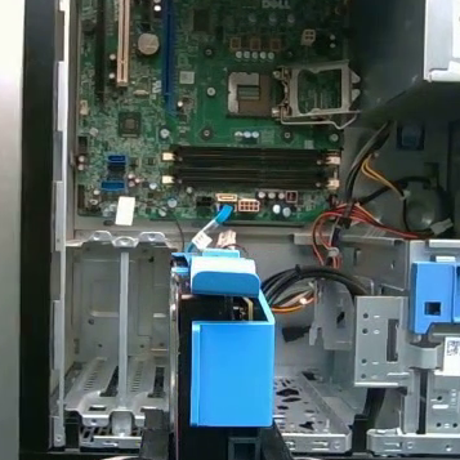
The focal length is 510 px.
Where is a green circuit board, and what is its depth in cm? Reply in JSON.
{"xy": [200, 90], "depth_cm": 46.9}
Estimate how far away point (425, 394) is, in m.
0.334
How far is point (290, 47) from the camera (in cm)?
46.5
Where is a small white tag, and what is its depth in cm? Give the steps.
Pixel: (455, 344)
Opposite edges: (453, 338), (453, 375)
Apparent span = 375 - 338 = 37 px
Actual span: about 2.5 cm
Distance from the camera = focal length * actual span / apparent span = 510 * 2.5 / 37 = 34.5 cm
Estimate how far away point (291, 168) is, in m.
0.467
